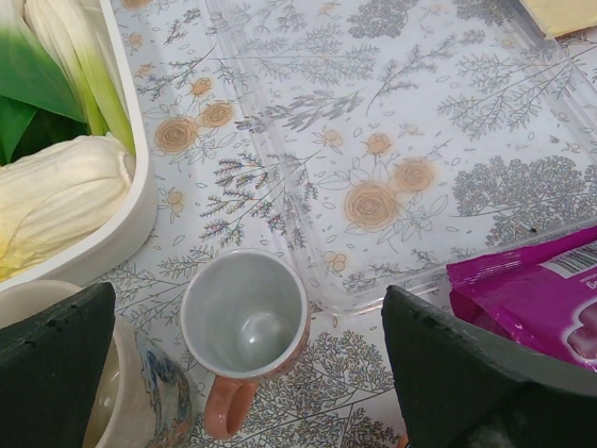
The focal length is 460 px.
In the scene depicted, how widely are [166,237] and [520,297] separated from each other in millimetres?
248

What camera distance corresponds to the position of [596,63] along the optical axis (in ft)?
1.28

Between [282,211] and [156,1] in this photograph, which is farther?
[156,1]

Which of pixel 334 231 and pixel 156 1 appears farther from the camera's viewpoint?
pixel 156 1

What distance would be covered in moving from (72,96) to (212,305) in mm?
213

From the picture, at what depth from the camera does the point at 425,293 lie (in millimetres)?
321

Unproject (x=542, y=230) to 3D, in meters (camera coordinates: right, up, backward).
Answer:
(0.167, -0.005, -0.333)

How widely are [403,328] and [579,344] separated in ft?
0.47

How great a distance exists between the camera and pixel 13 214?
0.28 m

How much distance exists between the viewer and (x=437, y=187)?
35.5cm

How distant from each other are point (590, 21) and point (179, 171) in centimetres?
35.4

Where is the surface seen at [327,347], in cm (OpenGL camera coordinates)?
(1.9, -8.3, -31.0)

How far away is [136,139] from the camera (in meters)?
0.30

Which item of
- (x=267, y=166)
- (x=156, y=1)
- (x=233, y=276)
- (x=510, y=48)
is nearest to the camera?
(x=233, y=276)

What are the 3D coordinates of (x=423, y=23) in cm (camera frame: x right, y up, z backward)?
(11.1, 18.0, -42.9)

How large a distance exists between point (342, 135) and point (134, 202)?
0.599ft

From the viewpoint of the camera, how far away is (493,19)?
1.385 feet

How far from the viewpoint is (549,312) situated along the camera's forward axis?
24.1 cm

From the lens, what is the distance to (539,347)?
237mm

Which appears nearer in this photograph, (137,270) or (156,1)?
(137,270)

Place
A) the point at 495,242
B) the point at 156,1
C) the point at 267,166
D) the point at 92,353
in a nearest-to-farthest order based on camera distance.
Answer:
the point at 92,353, the point at 495,242, the point at 267,166, the point at 156,1

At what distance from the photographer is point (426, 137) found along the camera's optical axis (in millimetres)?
375

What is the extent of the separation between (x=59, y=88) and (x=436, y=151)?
0.29m
